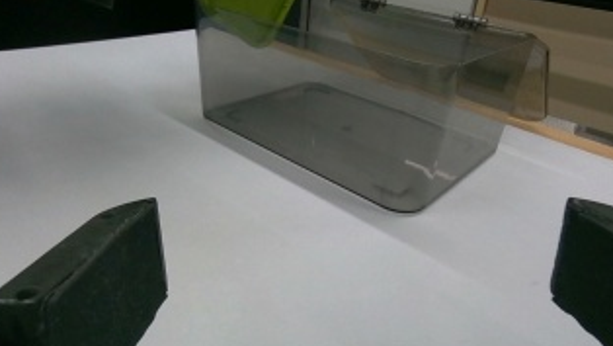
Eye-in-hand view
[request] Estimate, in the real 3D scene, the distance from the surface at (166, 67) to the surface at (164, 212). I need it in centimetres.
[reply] approx. 29.9 cm
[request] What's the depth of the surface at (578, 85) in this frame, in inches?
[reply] approx. 50.4 in
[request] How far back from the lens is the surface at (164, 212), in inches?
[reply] approx. 10.3 in
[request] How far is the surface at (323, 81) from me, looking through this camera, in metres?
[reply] approx. 0.274 m
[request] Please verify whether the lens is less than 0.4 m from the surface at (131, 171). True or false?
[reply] true
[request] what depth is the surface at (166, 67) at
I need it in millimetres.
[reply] approx. 510 mm
